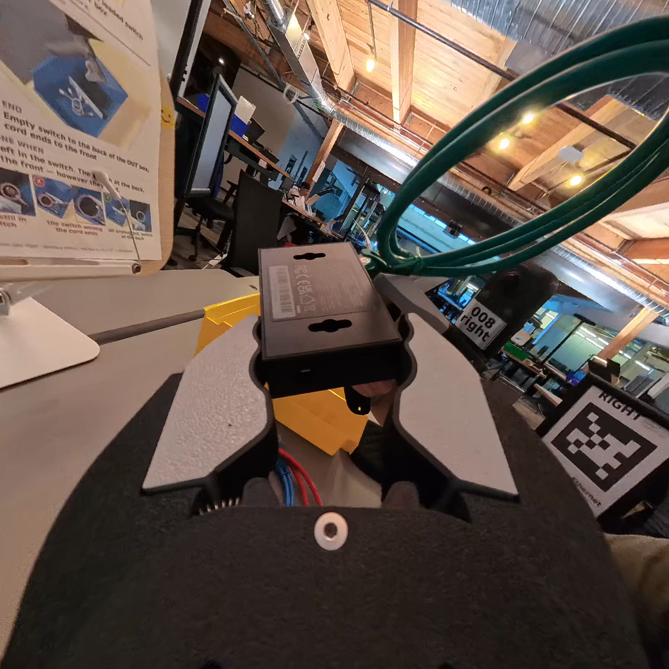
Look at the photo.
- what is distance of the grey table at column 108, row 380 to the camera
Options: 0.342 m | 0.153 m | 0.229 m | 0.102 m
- 0.342 m
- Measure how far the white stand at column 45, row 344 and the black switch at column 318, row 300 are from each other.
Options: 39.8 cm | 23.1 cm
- 39.8 cm
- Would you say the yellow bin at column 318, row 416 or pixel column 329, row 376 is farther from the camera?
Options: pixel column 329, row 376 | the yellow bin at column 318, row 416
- the yellow bin at column 318, row 416
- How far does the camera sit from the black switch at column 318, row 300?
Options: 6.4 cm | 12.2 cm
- 12.2 cm
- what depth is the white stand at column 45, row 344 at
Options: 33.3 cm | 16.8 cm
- 33.3 cm
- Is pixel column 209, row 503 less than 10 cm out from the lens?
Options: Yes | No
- Yes
